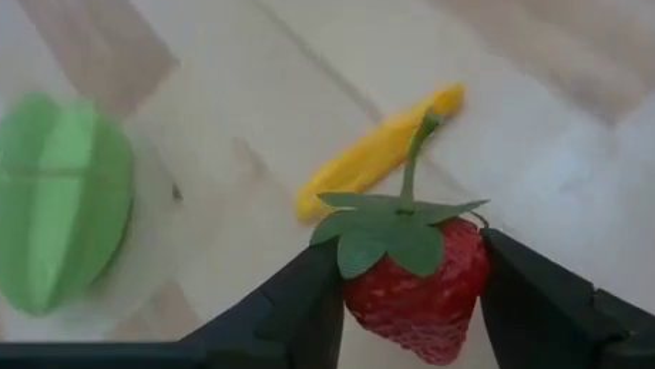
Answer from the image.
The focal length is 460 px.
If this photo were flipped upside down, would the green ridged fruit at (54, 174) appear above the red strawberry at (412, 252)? No
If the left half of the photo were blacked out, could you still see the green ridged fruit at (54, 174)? No
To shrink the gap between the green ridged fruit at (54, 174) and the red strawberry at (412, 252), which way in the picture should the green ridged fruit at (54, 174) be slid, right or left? Right
